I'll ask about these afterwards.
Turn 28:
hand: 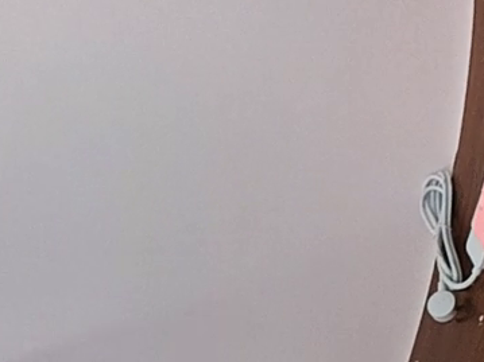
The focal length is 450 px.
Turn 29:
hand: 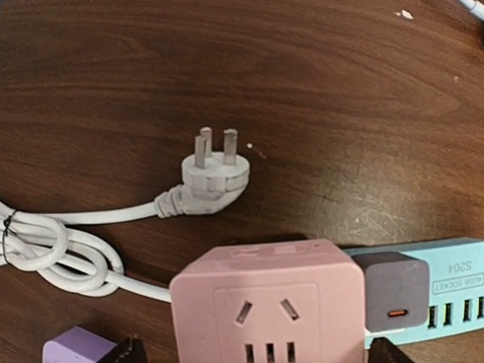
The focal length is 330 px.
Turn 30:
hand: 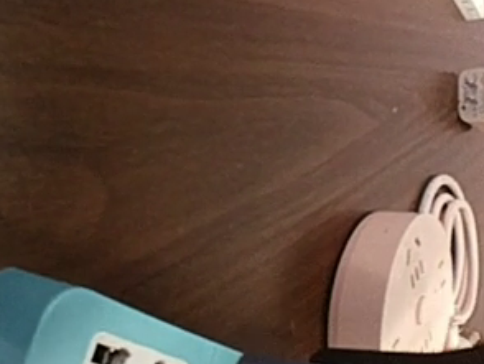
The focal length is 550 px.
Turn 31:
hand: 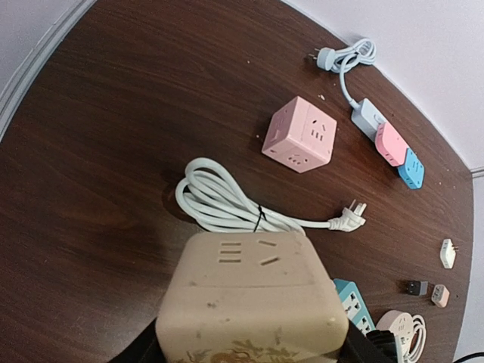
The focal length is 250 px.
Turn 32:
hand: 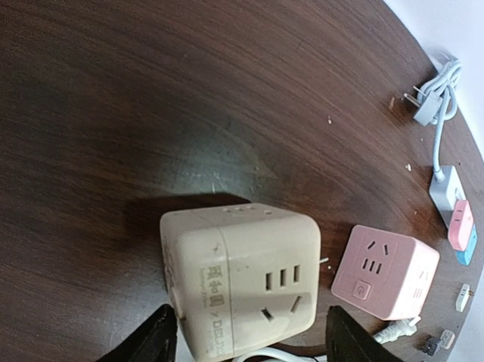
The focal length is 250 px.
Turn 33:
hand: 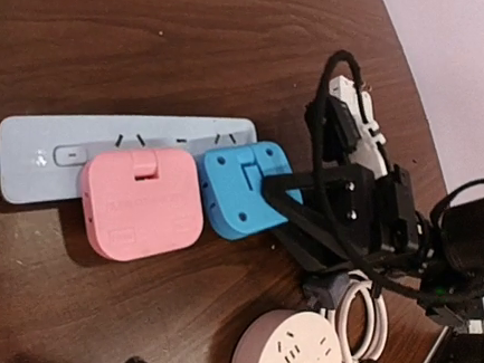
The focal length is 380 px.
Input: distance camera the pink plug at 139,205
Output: ~0.183 metres
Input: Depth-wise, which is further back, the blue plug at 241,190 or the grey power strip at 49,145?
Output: the blue plug
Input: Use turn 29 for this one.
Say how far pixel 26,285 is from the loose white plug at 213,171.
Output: ~0.170 metres
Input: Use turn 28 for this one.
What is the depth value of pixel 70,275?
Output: ~0.714 metres
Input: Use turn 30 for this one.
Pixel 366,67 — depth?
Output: ~0.285 metres
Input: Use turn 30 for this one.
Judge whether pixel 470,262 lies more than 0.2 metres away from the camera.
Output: yes
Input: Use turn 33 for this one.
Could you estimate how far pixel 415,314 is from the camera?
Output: ~0.453 metres
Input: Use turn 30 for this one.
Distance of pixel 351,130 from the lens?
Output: ~0.271 metres
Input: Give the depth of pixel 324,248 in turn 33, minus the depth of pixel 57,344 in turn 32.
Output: 0.158 metres
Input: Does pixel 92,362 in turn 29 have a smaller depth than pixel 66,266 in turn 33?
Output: yes
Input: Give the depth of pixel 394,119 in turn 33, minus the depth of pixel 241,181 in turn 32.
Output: 0.359 metres
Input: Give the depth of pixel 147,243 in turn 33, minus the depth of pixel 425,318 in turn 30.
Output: -0.091 metres
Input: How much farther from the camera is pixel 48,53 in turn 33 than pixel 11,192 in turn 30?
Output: 0.075 metres
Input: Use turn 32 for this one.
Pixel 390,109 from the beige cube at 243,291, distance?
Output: ~0.217 metres
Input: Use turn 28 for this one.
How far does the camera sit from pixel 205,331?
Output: ~0.711 metres
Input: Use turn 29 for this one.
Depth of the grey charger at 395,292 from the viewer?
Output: ~0.114 metres
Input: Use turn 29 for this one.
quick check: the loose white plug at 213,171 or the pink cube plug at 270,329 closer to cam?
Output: the pink cube plug
